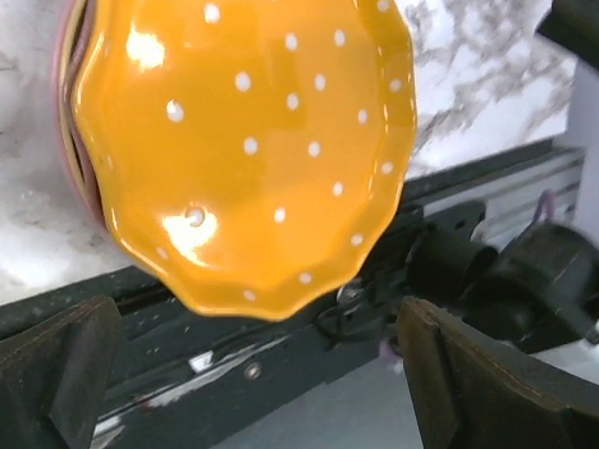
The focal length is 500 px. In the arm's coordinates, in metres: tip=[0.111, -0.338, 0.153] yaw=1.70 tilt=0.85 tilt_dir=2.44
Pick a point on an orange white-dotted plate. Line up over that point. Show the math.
Orange white-dotted plate: at (242, 97)
Going straight down, the gripper lands at: (141, 245)
Offset right in the picture ~ 0.064 m
Offset up in the picture ~ 0.054 m
Picture right, in the arm's axes = (cos(yaw), sin(yaw)) = (cos(1.70), sin(1.70)) = (-0.129, 0.992)
Picture up, in the arm's axes = (-sin(yaw), cos(yaw)) = (-0.992, -0.129)
Move = offset right * picture right + offset up * picture up = 0.064 * (-0.129, 0.992) + 0.054 * (-0.992, -0.129) = (-0.062, 0.057) m
Target = tip + move = (0.111, -0.338) + (-0.062, 0.057) = (0.049, -0.281) m
Length of the move = sqrt((-0.062)**2 + 0.057**2) = 0.084 m
Lined up before moving (within 0.02 m)? 0.084 >= 0.02, so no
